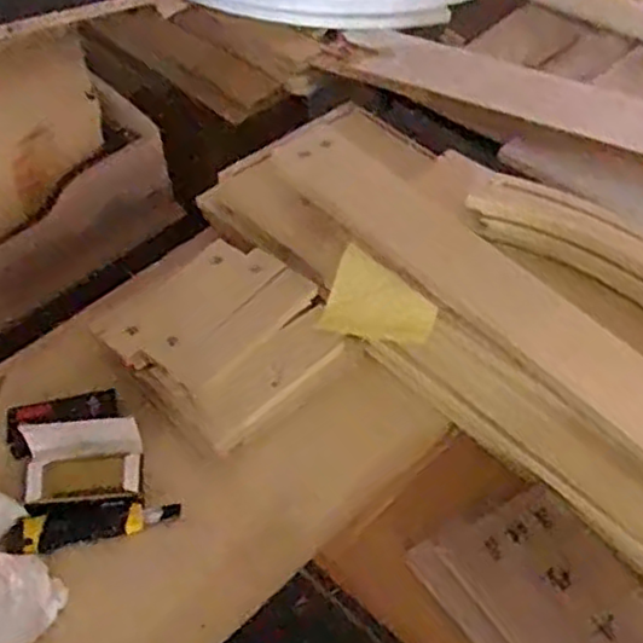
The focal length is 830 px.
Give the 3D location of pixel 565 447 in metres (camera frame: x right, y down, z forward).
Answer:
(0.235, 0.123, 0.811)

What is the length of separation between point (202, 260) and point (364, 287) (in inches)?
7.91

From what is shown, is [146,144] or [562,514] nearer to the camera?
[562,514]

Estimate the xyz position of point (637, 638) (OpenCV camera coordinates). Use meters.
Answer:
(0.284, 0.286, 0.745)

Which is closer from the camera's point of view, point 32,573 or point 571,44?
point 32,573

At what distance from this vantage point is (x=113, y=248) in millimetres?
1129

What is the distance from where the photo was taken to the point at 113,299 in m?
1.008

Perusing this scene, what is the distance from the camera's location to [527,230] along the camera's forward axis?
90.2 centimetres

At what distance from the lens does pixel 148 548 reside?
822mm

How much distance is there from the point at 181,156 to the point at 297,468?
2.343ft

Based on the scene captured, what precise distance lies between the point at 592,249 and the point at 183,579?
1.770 feet

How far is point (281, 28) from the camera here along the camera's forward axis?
1.201m

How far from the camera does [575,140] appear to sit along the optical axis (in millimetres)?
1065

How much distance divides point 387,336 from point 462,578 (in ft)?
0.854

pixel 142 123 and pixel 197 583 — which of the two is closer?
pixel 197 583

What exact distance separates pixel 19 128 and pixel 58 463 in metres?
0.455

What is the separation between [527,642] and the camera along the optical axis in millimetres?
764

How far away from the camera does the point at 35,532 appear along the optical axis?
817 mm

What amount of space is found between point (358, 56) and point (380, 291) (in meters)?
0.457

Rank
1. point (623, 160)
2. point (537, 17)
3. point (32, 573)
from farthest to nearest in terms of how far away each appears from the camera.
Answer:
point (537, 17) > point (623, 160) > point (32, 573)

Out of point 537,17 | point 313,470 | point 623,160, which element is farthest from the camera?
point 537,17

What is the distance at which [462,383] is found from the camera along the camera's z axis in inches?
33.81

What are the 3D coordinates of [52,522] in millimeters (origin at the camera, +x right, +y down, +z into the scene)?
(-278, 208, 825)
